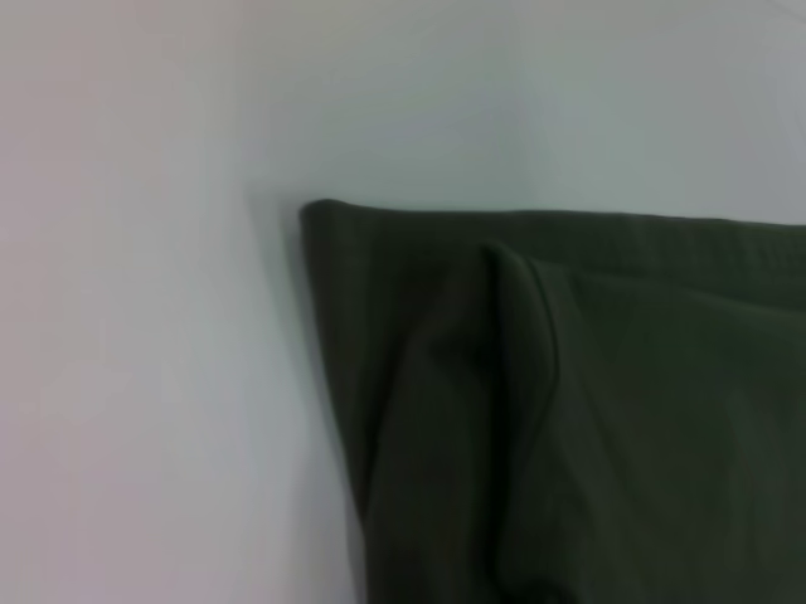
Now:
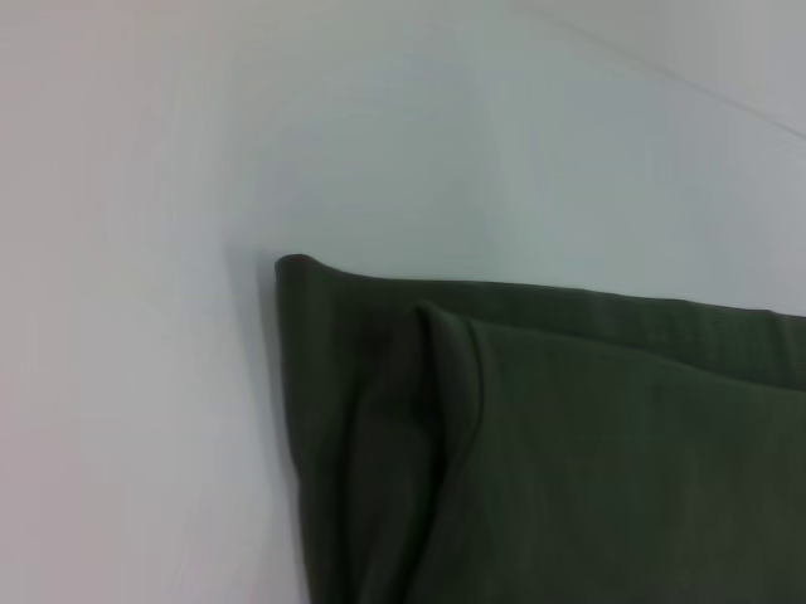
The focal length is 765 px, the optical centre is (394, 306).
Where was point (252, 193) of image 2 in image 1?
[242, 75]
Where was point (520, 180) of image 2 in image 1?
[539, 72]
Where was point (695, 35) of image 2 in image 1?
out of view
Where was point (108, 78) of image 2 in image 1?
out of view
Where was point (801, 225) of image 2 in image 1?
out of view
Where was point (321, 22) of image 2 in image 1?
out of view
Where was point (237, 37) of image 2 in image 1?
out of view
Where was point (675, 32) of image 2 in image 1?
out of view
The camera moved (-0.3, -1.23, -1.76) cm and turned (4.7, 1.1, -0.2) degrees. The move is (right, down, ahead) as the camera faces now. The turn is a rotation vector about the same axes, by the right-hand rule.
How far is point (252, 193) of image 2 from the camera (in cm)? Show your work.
Same point in image 1: (242, 75)
Lens distortion: small
Without the rotation = (242, 75) rotated by (-4.7, -1.1, 0.2) degrees = (231, 141)
Disparity in y = 141 - 193 = -52 px
Pixels from centre = 141 - 306 = -165 px
Depth = (focal length * move down - pixels from centre * move ahead) / disparity = (765 * (-1.23) - (-165) * (-1.76)) / (-52) = (-940.95 - 290.4) / (-52) = -1231.35 / (-52) = 23.7 cm
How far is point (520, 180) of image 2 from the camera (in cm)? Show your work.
Same point in image 1: (539, 72)
Lens distortion: small
Without the rotation = (539, 72) rotated by (-4.7, -1.1, 0.2) degrees = (522, 140)
Disparity in y = 140 - 180 = -40 px
Pixels from centre = 140 - 306 = -166 px
Depth = (focal length * move down - pixels from centre * move ahead) / disparity = (765 * (-1.23) - (-166) * (-1.76)) / (-40) = (-940.95 - 292.16) / (-40) = -1233.11 / (-40) = 30.8 cm
